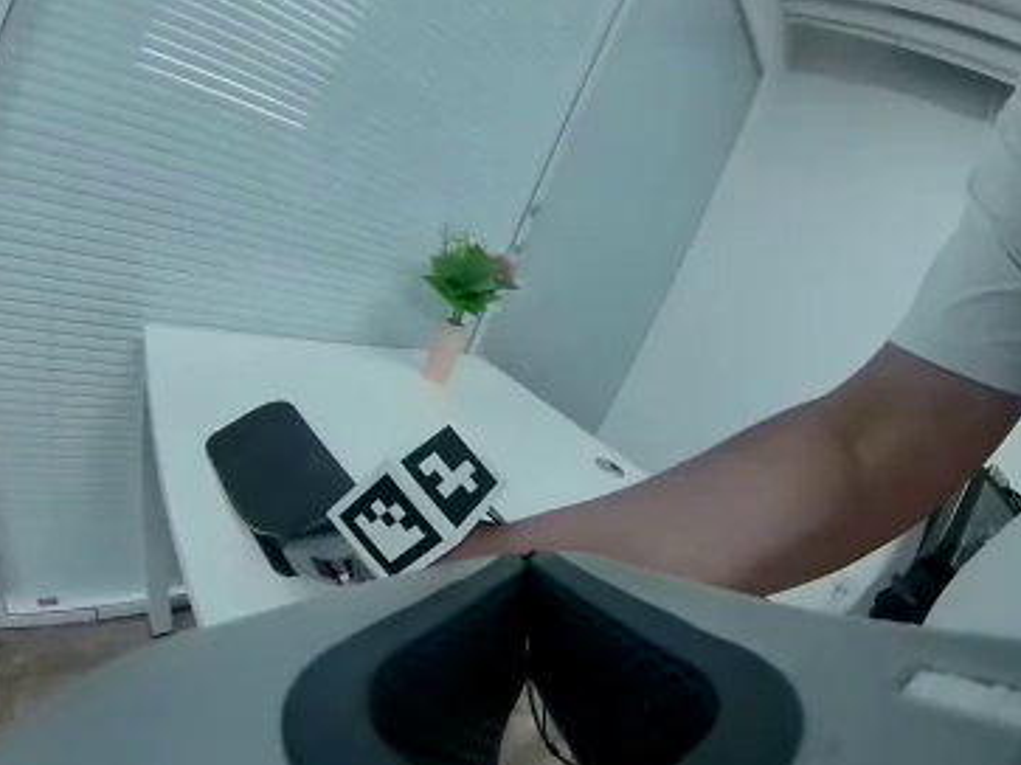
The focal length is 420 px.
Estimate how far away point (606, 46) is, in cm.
103.2
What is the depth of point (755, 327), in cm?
186.1
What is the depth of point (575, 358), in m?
1.618
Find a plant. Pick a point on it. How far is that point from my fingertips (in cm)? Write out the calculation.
Where the fingertips would meet: pixel (563, 530), depth ~ 11.0 cm
Plant: pixel (465, 277), depth ~ 80.3 cm
Ahead = object depth - fingertip depth = 80.3 - 11.0 = 69.3 cm
Right of the fingertips ~ -13.9 cm
Down from the fingertips ~ -16.6 cm
Distance = sqrt(ahead**2 + right**2 + down**2) = sqrt(69.3**2 + (-13.9)**2 + (-16.6)**2) = 72.6 cm
